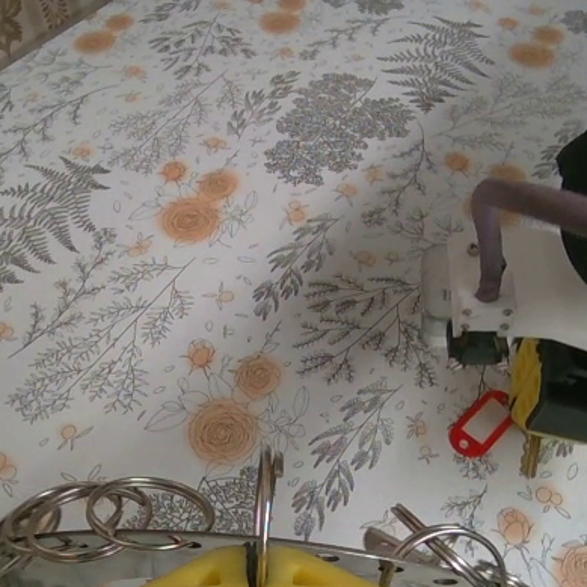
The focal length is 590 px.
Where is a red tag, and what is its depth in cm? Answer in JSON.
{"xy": [483, 421], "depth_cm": 33.4}
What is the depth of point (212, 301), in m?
0.388
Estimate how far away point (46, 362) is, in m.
0.365
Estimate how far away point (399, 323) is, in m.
0.374
